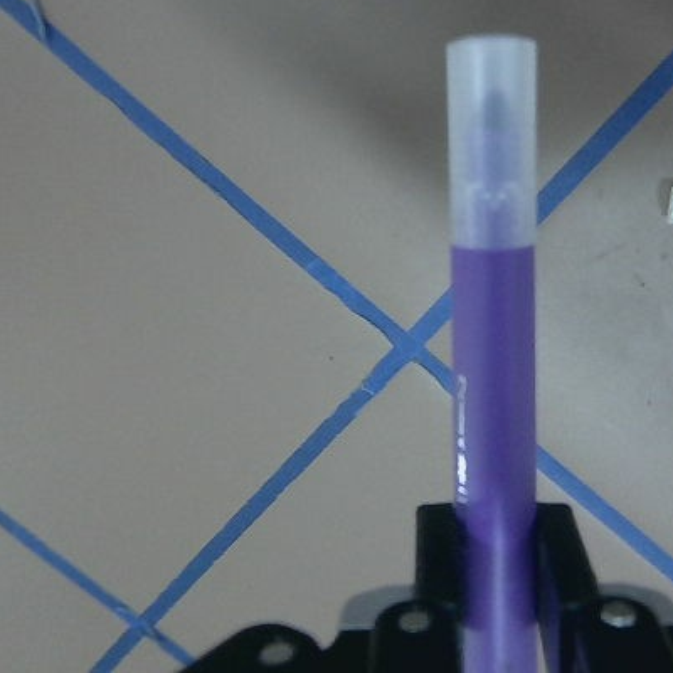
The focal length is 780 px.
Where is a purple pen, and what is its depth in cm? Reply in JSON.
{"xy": [490, 68], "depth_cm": 13.1}
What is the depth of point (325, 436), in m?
0.384
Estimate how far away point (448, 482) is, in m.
0.382
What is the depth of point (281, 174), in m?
0.347
